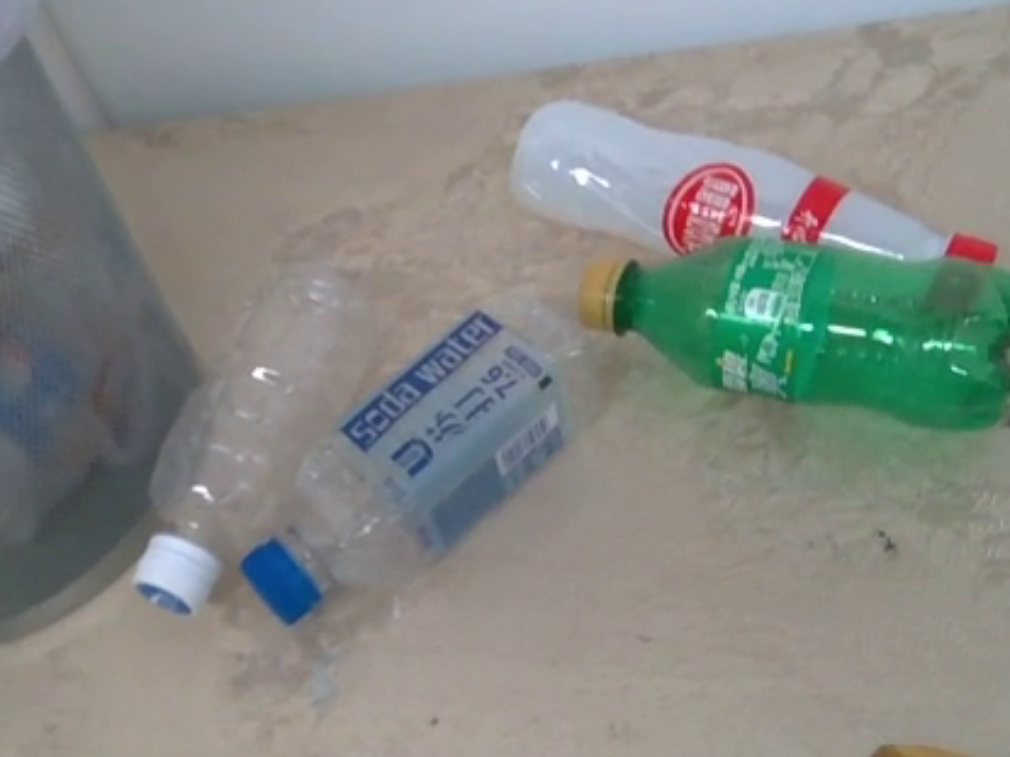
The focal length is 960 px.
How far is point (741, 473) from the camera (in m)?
0.38
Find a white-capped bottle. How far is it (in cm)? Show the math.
Location: (305, 341)
Edge pixels: (145, 594), (347, 278)
Size in pixels = sqrt((347 - 145)^2 + (594 - 278)^2) = 375 px
Real size: about 16.6 cm
Distance from the camera = focal length * real size / size in pixels = 960 * 16.6 / 375 = 42.5 cm
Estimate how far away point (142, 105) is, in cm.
69.2
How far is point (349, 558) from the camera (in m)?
0.36
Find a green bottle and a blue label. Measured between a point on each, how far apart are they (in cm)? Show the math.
Green bottle: at (797, 322), depth: about 34.6 cm
Blue label: at (466, 424), depth: about 36.1 cm
Offset in the image plane: about 12.4 cm
Depth offset = 36.1 - 34.6 = 1.5 cm
Total distance = sqrt(offset in the image plane^2 + depth offset^2) = sqrt(12.4^2 + 1.5^2) = 12.5 cm
